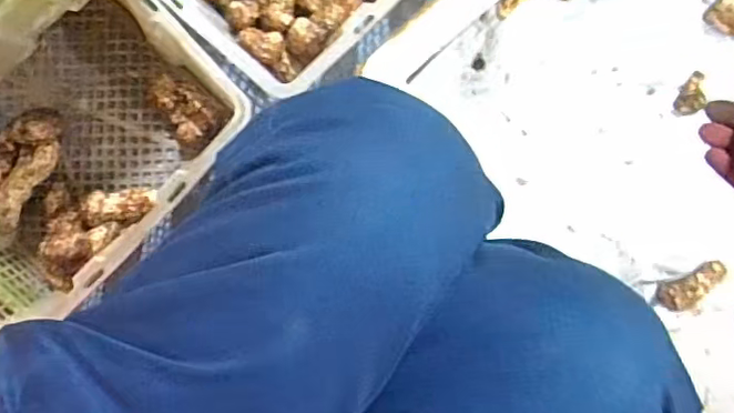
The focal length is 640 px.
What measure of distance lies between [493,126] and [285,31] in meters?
0.255

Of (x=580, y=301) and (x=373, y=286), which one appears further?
(x=580, y=301)

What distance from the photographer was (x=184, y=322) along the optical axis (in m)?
0.320

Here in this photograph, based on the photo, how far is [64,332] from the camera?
13.24 inches

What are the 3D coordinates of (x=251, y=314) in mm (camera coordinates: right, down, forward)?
(-58, 53, 315)

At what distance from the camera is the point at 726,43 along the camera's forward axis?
718mm

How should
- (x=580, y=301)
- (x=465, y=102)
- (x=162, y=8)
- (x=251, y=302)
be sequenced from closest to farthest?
(x=251, y=302)
(x=580, y=301)
(x=162, y=8)
(x=465, y=102)

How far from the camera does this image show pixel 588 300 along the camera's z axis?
0.354m

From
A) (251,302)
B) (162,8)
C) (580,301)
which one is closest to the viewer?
(251,302)

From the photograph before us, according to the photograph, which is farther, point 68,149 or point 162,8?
point 68,149

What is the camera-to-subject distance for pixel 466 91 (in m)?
0.700

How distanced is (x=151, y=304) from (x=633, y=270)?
1.855 ft

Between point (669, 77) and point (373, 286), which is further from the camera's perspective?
point (669, 77)

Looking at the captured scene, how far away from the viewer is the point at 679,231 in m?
0.721

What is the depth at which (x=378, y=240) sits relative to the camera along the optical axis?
12.45 inches

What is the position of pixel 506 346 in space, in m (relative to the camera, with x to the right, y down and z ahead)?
(0.068, 0.070, 0.340)

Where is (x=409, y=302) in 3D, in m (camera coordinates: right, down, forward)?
(0.020, 0.047, 0.329)

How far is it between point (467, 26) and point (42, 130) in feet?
1.622

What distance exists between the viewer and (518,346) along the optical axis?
13.38 inches

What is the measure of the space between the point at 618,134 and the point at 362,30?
30.4 centimetres

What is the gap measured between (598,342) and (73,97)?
662 millimetres

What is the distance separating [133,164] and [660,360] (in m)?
0.611

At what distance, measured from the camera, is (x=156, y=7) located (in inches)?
23.75
